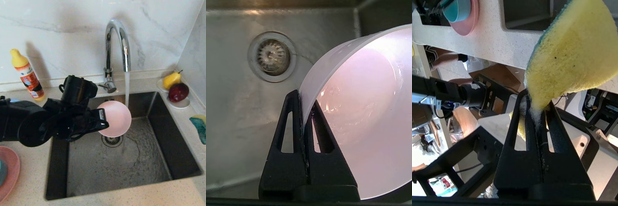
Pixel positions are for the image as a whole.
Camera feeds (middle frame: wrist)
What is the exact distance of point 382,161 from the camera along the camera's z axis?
0.17 meters

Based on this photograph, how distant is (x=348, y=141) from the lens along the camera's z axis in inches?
7.25

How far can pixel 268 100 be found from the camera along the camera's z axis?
422mm

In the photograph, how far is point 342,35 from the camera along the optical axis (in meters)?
0.49

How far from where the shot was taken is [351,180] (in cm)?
8.0

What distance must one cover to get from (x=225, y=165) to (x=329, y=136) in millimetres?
360

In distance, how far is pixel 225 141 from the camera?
0.38m

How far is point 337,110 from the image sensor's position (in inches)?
6.88

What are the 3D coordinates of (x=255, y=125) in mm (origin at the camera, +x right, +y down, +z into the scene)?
(-119, 51, 405)

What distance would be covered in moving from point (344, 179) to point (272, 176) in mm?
30

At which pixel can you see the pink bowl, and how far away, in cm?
(383, 114), 18.7 cm

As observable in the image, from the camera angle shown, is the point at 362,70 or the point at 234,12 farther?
the point at 234,12

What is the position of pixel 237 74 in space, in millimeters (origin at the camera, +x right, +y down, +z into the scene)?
(-158, -63, 394)

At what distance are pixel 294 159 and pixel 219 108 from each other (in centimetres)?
34.2

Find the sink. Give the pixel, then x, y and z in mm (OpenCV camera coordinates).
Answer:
(211, 114), at (-205, 25, 366)

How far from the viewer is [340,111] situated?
0.18m

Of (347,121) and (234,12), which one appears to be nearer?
(347,121)

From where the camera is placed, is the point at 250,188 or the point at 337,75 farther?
the point at 250,188

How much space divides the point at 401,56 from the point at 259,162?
35.2cm
